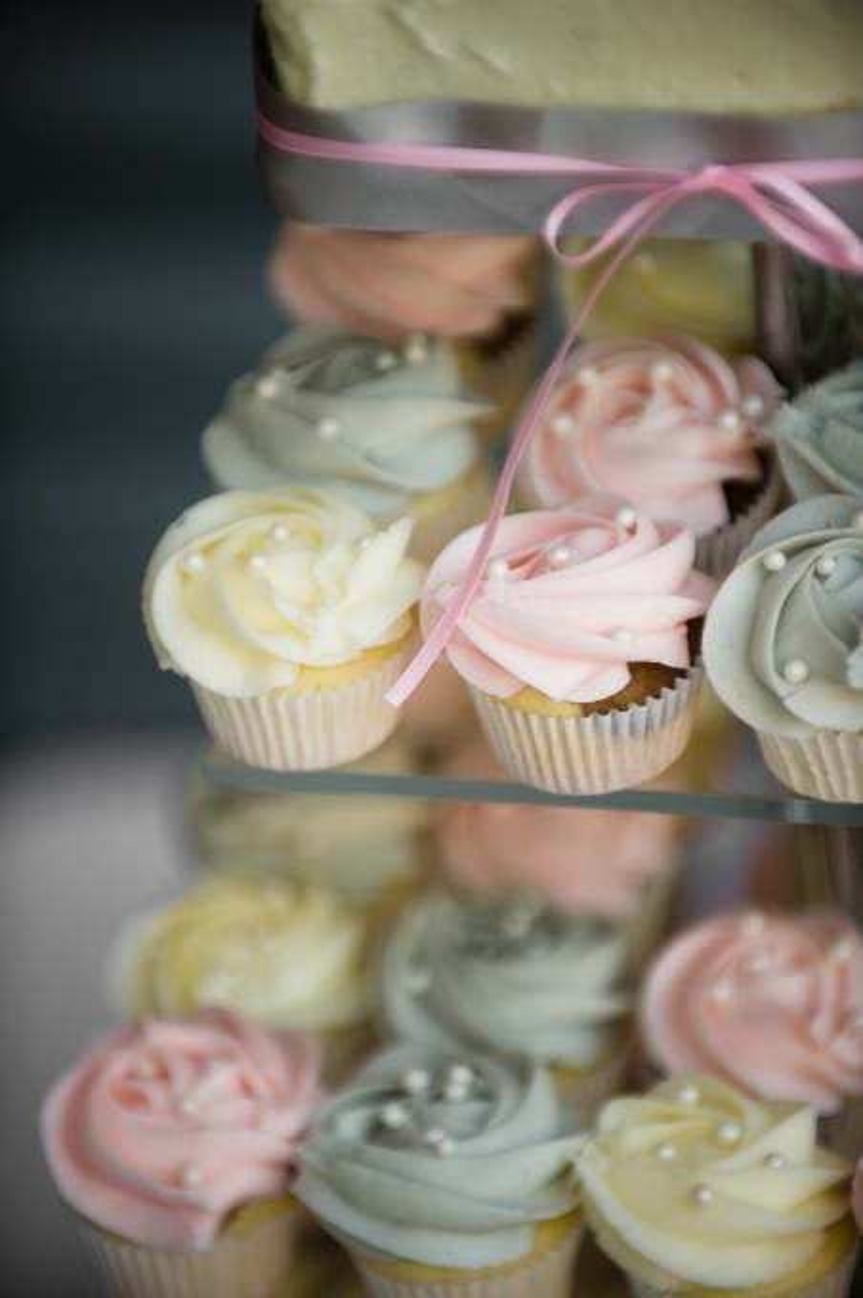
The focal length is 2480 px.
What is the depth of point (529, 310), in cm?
78.9
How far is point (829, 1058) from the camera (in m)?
0.65
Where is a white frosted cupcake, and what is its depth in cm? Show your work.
Location: (579, 644)
Edge pixels: (548, 510), (606, 789)
Size in pixels = √((606 - 548)² + (789 - 510)²) = 285 px
Actual size ≈ 6.7 cm
Depth = focal length × actual size / size in pixels = 2480 × 6.7 / 285 = 58.3 cm
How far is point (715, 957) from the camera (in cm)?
69.0
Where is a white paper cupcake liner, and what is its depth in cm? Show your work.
Location: (592, 741)
Edge pixels: (495, 751), (690, 730)
Size in pixels = √((690 - 495)² + (751 - 730)²) = 196 px
Actual size ≈ 4.7 cm
Depth = focal length × actual size / size in pixels = 2480 × 4.7 / 196 = 59.5 cm
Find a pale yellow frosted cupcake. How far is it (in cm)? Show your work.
Location: (285, 623)
Edge pixels: (220, 495), (357, 756)
Size in pixels = √((357 - 220)² + (756 - 495)²) = 295 px
Actual size ≈ 7.3 cm
Depth = focal length × actual size / size in pixels = 2480 × 7.3 / 295 = 61.4 cm
